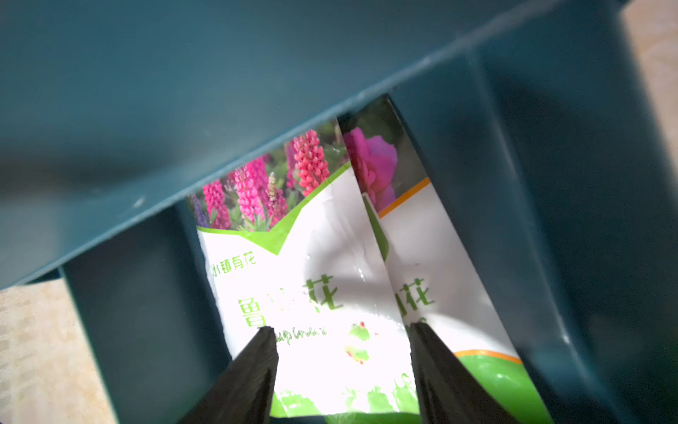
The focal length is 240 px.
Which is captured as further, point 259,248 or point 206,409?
point 259,248

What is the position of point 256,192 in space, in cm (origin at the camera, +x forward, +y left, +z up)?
(13.2, 4.6, 0.9)

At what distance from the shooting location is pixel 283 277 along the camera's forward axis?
0.131 metres

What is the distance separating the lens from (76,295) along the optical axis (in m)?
0.121

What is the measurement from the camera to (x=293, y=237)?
12.8 centimetres

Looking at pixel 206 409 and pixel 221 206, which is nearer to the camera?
pixel 206 409

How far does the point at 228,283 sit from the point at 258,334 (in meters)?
0.066

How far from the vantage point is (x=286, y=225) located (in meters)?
0.129

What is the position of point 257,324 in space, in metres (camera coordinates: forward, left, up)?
(0.138, 0.048, -0.063)

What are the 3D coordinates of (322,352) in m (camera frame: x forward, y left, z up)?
(0.133, 0.010, -0.075)

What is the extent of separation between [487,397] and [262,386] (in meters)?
0.069

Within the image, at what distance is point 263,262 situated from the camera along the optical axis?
134 mm

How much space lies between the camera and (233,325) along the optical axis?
5.70 inches

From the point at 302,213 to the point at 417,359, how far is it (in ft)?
0.261

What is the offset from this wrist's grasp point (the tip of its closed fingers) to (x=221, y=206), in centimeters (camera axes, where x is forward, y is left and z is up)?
(4.5, 7.0, 5.2)

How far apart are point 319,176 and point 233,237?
0.062 metres

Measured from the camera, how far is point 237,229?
13.7 cm

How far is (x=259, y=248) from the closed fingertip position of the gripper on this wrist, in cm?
6.7

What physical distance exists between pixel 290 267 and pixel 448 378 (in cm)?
8.7

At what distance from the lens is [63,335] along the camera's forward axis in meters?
0.357

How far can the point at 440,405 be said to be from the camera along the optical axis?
76mm

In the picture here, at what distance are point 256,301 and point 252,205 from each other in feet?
0.170

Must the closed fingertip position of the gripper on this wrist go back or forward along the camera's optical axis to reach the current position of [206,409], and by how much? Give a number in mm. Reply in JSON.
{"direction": "back", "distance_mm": 37}
